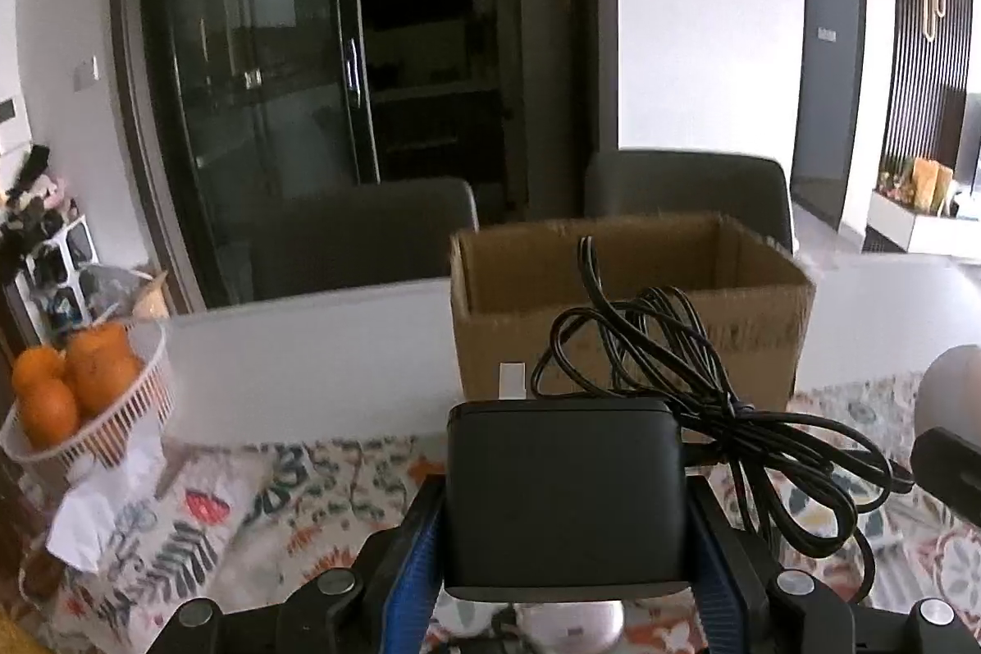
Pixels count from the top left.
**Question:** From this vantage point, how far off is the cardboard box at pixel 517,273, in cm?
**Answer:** 40.2 cm

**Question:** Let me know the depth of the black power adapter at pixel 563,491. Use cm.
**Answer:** 10.1 cm

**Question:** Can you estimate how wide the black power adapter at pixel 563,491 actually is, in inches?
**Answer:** 2.0 in

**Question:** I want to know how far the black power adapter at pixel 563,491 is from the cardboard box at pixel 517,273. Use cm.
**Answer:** 31.8 cm

